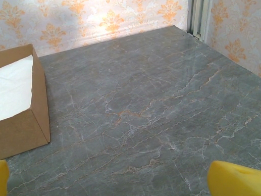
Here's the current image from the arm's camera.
[request] how much further does the gripper need to advance to be level with the cardboard box seen at (0, 113)
Answer in a sentence.
[reply] The cardboard box seen at (0, 113) lies ahead of the gripper tips, along the gripper axis, by 153 millimeters.
[request] How far apart sideways are the gripper tips and the cardboard box seen at (0, 113), and in what direction? Answer in a sentence.
[reply] The off-center distance of the cardboard box seen at (0, 113) from the gripper centerline is 141 millimeters left.
